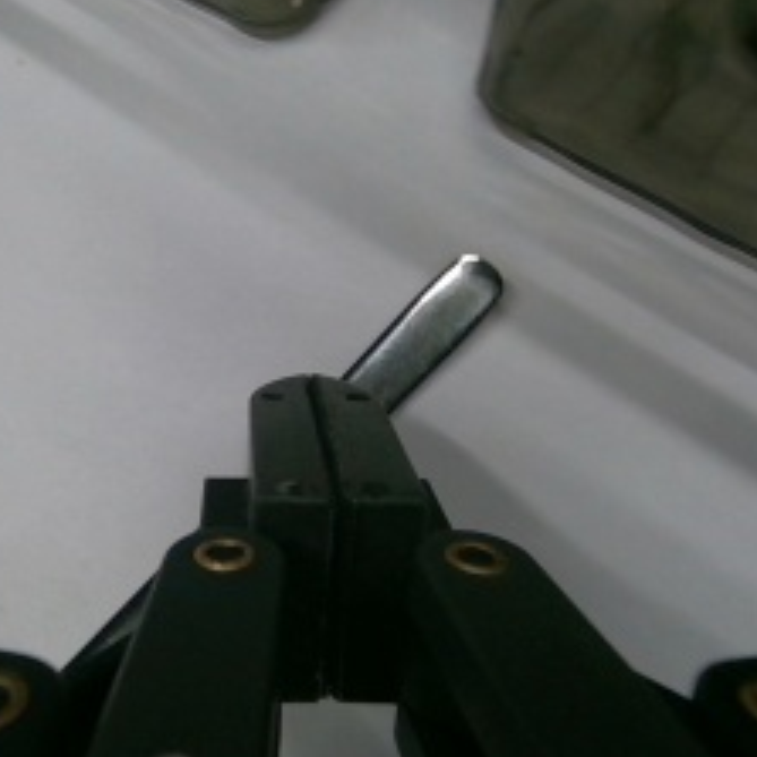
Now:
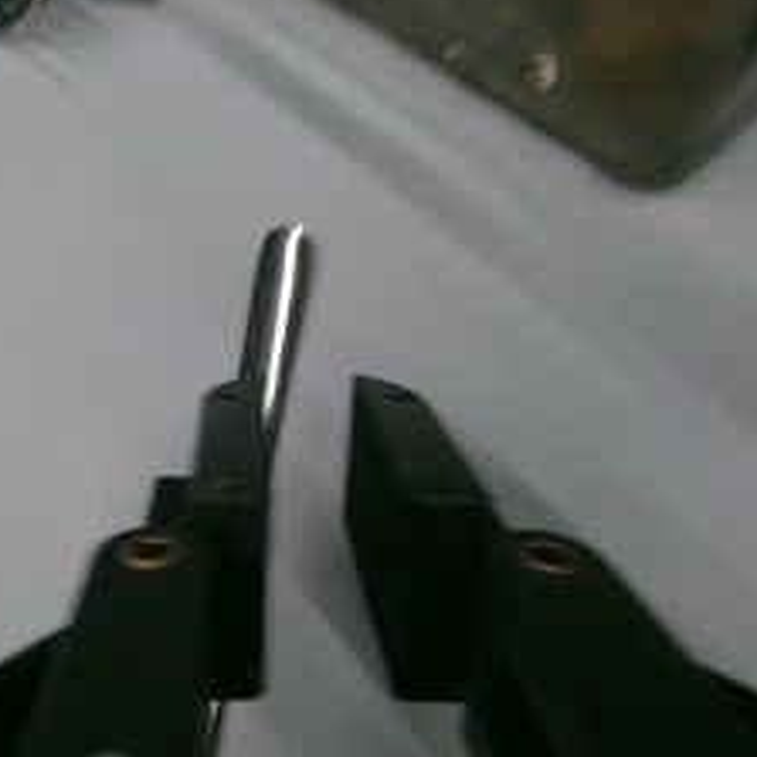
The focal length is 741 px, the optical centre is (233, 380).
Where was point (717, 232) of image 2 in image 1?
[339, 66]
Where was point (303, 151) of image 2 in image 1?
out of view
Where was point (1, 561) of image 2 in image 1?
out of view
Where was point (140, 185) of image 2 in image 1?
out of view
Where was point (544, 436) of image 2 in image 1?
[180, 268]
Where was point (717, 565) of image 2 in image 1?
[323, 354]
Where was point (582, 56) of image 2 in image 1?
out of view
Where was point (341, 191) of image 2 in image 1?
[7, 77]
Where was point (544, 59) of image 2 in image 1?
out of view
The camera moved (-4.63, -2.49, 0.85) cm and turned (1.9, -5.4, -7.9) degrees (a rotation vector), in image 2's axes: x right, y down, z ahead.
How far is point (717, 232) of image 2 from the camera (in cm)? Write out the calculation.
In image 1: (339, 66)
Lens distortion: small
With the camera's turn undone = (339, 66) rotated by (-1.9, 5.4, 7.9) degrees = (451, 111)
Disparity in x = 451 − 717 = -266 px
Pixels from centre = 451 − 233 = 218 px
Depth = (focal length × move right − pixels from centre × move ahead) / disparity = (741 × (-4.63) − 218 × 0.85) / (-266) = (-3430.83 − 185.3) / (-266) = -3616.13 / (-266) = 13.6 cm
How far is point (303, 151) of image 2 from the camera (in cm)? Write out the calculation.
In image 1: out of view, so can't triangulate
Estimated depth ≈ 15.9 cm
